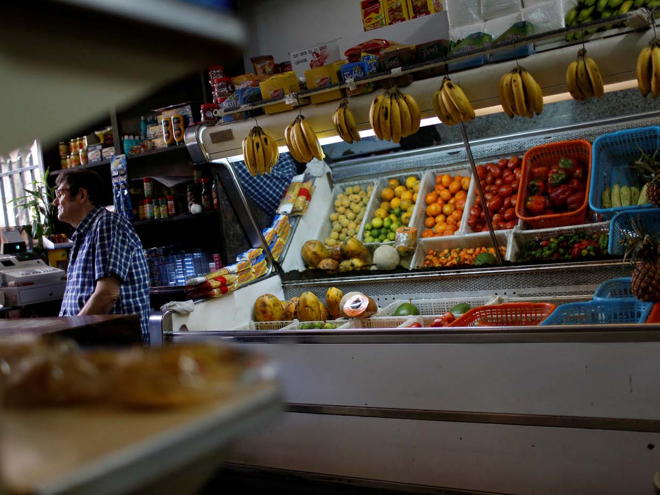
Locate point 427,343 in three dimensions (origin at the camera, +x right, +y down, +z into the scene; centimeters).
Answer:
(47, 46, 285)

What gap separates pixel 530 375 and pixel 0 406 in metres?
2.58

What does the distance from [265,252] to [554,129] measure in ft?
7.44

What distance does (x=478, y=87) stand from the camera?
3.10 meters

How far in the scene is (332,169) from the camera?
5060mm

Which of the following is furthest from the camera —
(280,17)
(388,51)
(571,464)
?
(280,17)

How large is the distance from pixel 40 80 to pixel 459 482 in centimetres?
291

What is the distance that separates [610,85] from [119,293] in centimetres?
264

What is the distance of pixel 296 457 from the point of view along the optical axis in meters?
3.29

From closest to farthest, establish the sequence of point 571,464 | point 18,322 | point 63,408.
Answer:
point 63,408
point 18,322
point 571,464

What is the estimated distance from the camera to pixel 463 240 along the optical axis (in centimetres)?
418

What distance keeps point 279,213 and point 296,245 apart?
281 mm

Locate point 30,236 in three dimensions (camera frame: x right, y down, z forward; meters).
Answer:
(-3.79, -0.14, 7.37)

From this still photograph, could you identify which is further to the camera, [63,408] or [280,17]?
[280,17]

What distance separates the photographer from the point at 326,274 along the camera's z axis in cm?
433

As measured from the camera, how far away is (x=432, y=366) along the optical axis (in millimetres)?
2861

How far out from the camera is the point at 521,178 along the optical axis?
4085 millimetres

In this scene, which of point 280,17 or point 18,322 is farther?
point 280,17

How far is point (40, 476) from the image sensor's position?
324mm

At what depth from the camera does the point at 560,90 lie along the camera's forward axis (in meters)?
3.00

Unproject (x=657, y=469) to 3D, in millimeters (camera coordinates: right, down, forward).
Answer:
(1363, 927, 2486)

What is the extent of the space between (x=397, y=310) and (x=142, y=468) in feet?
11.4

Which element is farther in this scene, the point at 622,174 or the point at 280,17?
the point at 280,17
